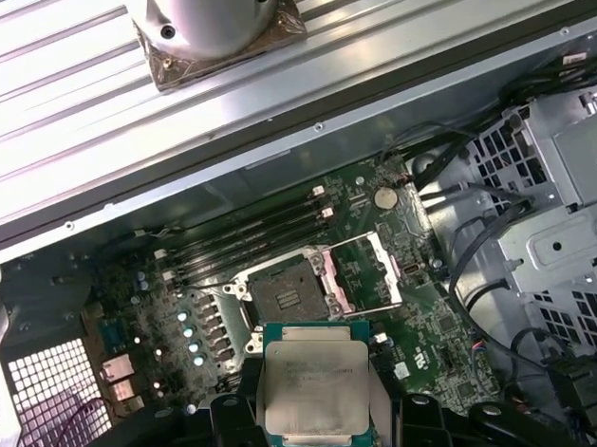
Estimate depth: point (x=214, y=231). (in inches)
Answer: 13.3 inches
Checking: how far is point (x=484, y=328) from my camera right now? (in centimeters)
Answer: 34.2 centimeters
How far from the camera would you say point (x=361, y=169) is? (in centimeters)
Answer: 34.3 centimeters
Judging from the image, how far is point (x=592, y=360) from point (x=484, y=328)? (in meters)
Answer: 0.085 meters
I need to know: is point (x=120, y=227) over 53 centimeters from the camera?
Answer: no
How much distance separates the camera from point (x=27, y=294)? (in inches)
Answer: 8.8 inches
